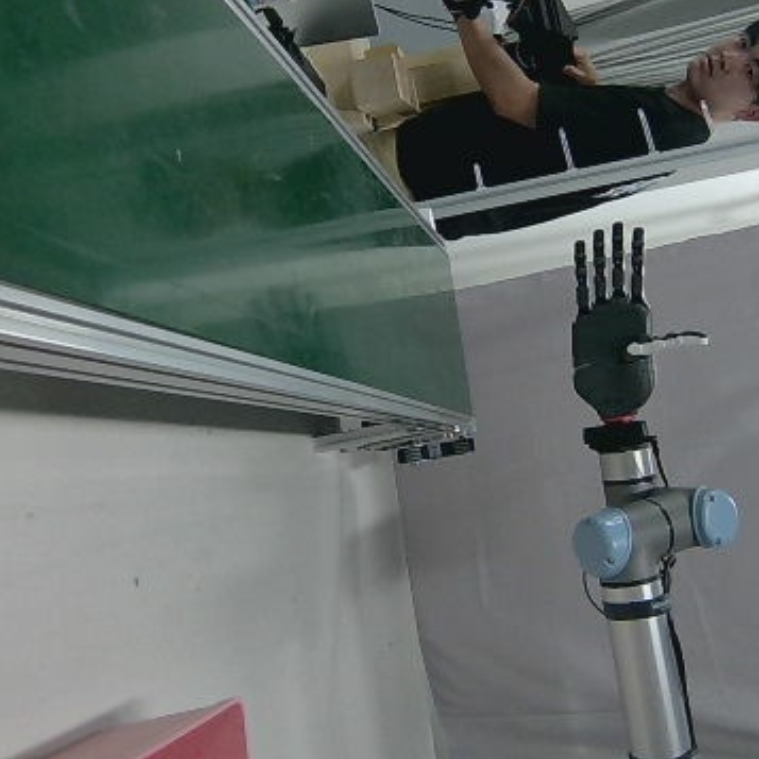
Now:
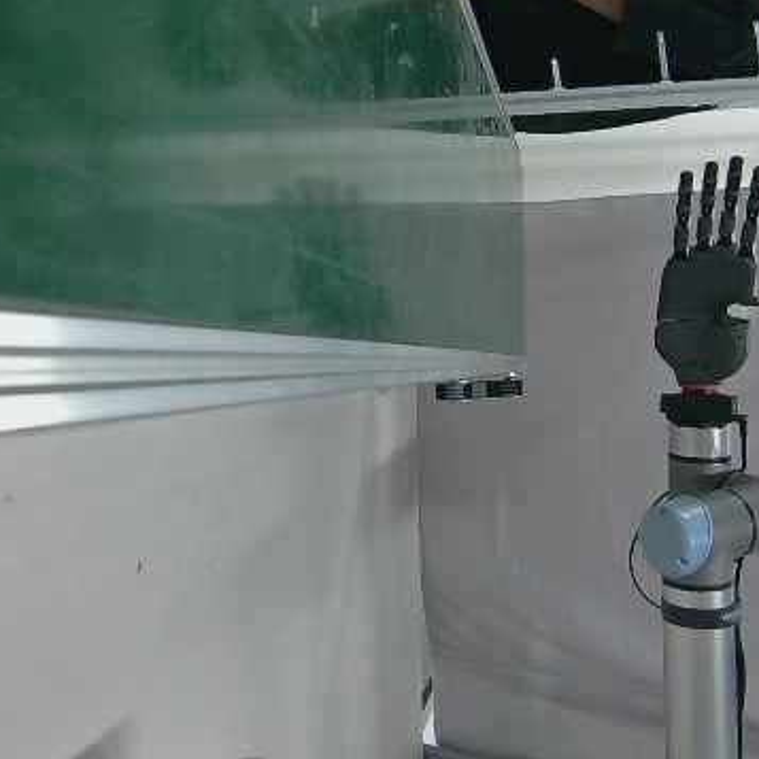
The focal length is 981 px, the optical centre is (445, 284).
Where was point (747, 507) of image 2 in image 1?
[663, 512]
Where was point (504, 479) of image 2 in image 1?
[482, 538]
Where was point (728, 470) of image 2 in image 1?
[652, 487]
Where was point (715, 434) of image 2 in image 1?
[636, 457]
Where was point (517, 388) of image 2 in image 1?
[469, 445]
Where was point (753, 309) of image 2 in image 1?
[648, 345]
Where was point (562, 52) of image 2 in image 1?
[480, 158]
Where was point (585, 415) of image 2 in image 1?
[545, 470]
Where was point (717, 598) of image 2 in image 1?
[646, 590]
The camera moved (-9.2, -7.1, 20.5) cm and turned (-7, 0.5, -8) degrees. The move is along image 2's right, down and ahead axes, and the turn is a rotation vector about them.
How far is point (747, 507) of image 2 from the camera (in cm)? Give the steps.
Same point in image 1: (663, 512)
Lens distortion: small
Without the rotation = (663, 512) rotated by (7, -0.5, 8) degrees = (625, 415)
Parallax in x = 625 - 747 = -122 px
Pixels from centre = 625 - 445 = 180 px
Depth = (focal length * move right - pixels from centre * move ahead) / parallax = (981 * (-9.2) - 180 * 20.5) / (-122) = (-9025.2 - 3690) / (-122) = -12715.2 / (-122) = 104.2 cm
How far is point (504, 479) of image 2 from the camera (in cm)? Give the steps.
Same point in image 1: (482, 538)
Lens distortion: small
Without the rotation = (482, 538) rotated by (7, -0.5, 8) degrees = (446, 416)
Parallax in y = 416 - 479 = -63 px
Pixels from centre = 416 - 284 = 132 px
Depth = (focal length * move down - pixels from centre * move ahead) / parallax = (981 * (-7.1) - 132 * 20.5) / (-63) = (-6965.1 - 2706) / (-63) = -9671.1 / (-63) = 153.5 cm
